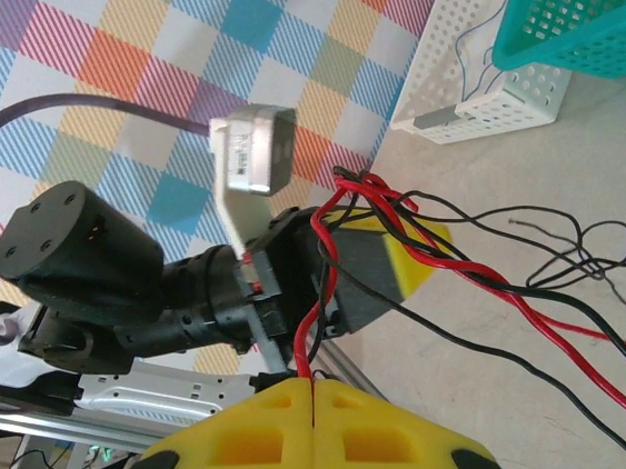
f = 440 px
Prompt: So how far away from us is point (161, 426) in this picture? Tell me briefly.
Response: Looks like 31.1 inches.

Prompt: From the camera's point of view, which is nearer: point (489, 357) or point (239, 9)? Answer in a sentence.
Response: That's point (489, 357).

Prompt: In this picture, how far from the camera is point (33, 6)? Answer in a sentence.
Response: The camera is 26.0 inches from point (33, 6).

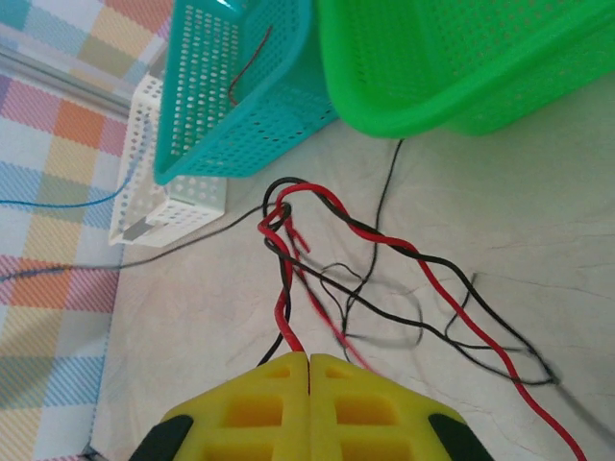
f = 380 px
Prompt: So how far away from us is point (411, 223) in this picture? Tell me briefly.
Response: Looks like 11.4 inches.

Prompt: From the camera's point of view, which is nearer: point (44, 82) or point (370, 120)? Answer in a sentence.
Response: That's point (370, 120).

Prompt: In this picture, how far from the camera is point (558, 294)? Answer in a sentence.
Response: The camera is 8.2 inches from point (558, 294).

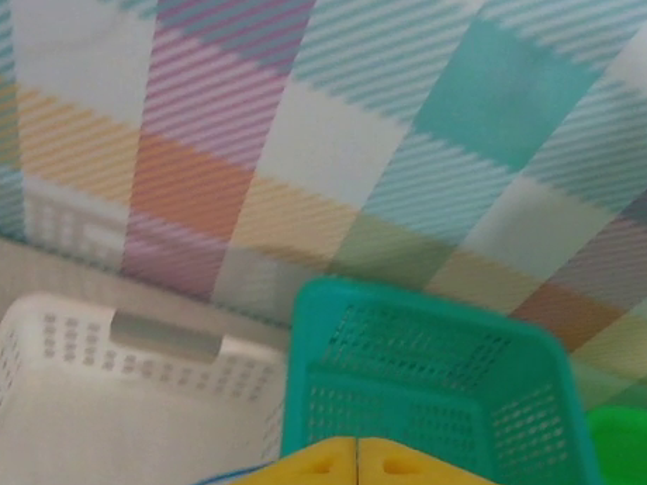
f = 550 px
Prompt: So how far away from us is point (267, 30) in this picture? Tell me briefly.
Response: Looks like 13.5 inches.

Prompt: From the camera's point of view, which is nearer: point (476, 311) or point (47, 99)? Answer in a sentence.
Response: That's point (47, 99).

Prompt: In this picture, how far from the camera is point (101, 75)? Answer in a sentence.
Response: The camera is 15.1 inches from point (101, 75).

